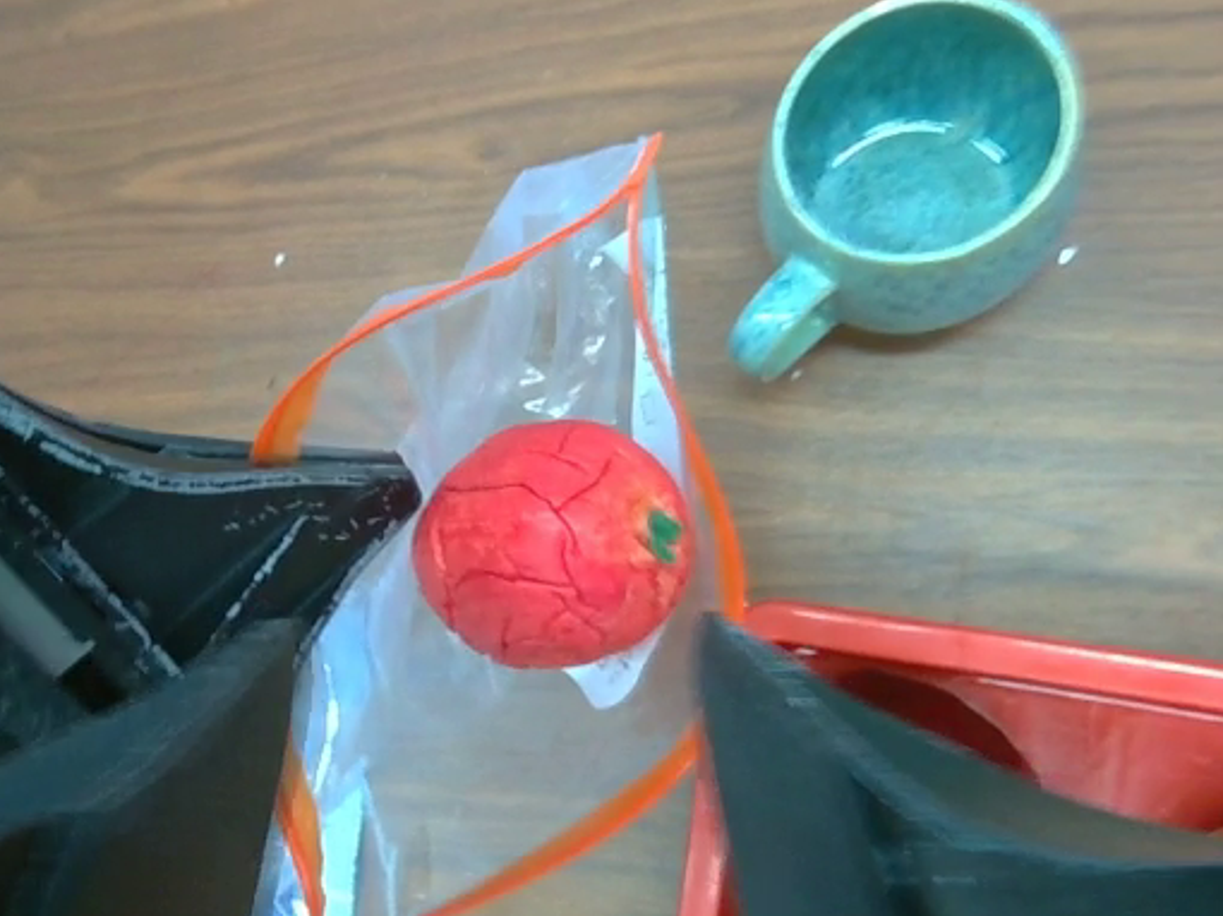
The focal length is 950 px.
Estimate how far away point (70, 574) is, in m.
0.170
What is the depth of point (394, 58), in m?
0.470
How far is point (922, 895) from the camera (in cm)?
7.0
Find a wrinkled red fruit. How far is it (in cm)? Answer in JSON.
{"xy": [550, 552], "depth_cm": 22.0}
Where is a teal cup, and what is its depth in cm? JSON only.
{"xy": [924, 145], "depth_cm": 37.0}
